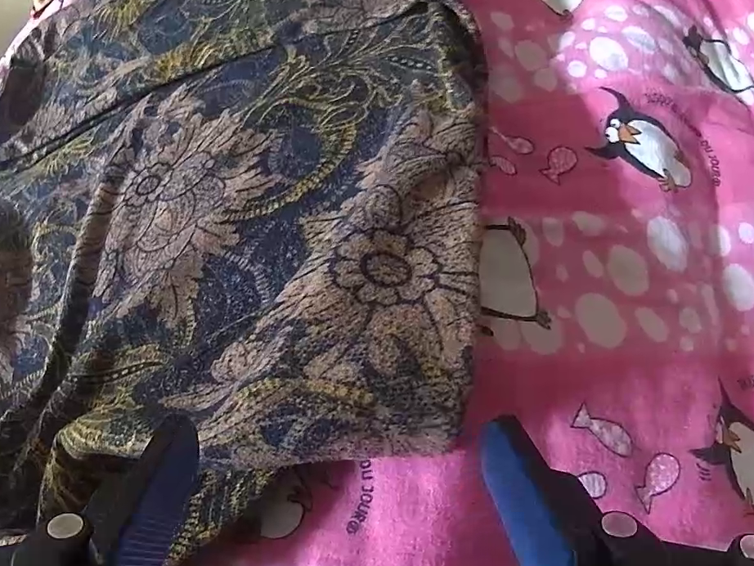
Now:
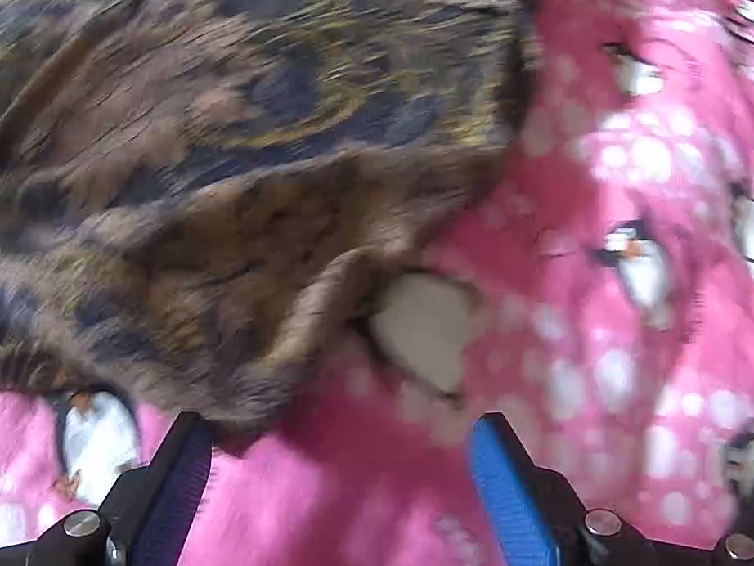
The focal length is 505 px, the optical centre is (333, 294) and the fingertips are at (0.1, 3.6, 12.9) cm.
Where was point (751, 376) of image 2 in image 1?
out of view
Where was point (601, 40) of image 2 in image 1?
out of view
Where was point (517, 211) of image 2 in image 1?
[520, 151]
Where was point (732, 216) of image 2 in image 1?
[701, 64]
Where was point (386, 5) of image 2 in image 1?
[337, 46]
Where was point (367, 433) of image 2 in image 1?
[483, 376]
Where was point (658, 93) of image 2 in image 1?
out of view
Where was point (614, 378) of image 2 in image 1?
[667, 242]
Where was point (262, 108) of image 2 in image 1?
[280, 173]
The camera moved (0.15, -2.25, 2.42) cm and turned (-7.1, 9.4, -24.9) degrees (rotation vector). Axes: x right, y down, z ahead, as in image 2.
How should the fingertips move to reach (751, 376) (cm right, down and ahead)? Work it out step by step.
In image 1: out of view, so can't triangulate
Estimated depth ≈ 17.5 cm
Right of the camera ≈ 19.7 cm
Down from the camera ≈ 3.9 cm
From the fingertips = (right, down, depth) − fingertips = (19.7, 3.9, 17.5) − (0.1, 3.6, 12.9) = (19.6, 0.3, 4.6) cm
Between the fingers? no
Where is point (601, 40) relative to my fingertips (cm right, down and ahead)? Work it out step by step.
In image 1: out of view, so can't triangulate
Estimated depth ≈ 23.7 cm
Right of the camera ≈ 15.7 cm
Down from the camera ≈ -14.8 cm
From the fingertips = (right, down, depth) − fingertips = (15.7, -14.8, 23.7) − (0.1, 3.6, 12.9) = (15.6, -18.4, 10.8) cm
Between the fingers? no
